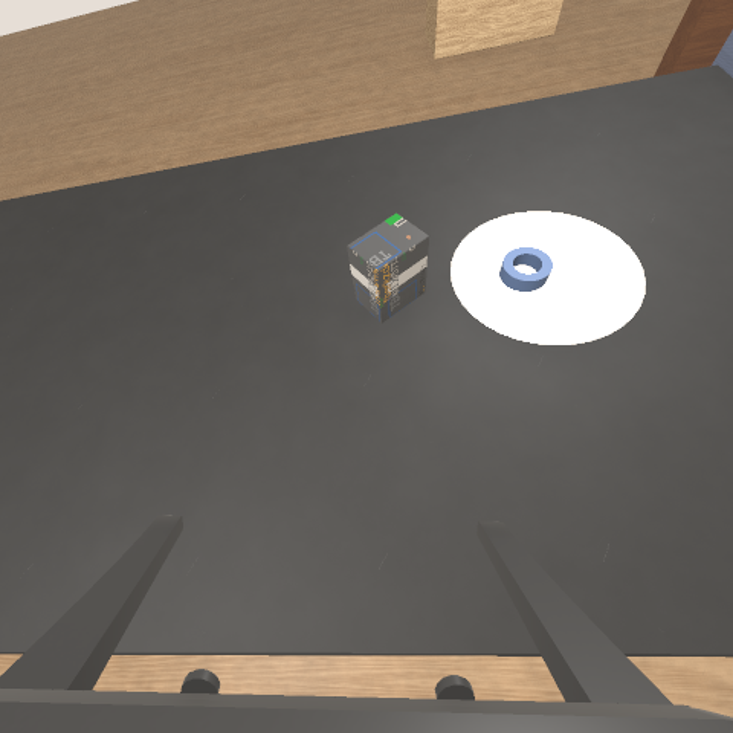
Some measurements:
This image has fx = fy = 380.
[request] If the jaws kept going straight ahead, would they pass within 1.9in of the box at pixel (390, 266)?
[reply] nope
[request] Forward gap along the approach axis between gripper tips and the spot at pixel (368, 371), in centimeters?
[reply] approximately 33.4cm
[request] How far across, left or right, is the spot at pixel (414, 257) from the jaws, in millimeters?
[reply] 90mm to the right
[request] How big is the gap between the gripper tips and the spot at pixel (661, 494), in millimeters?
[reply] approximately 375mm
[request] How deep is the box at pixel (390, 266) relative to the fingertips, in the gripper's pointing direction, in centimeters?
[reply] approximately 31.8cm
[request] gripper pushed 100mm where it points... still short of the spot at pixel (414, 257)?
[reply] yep
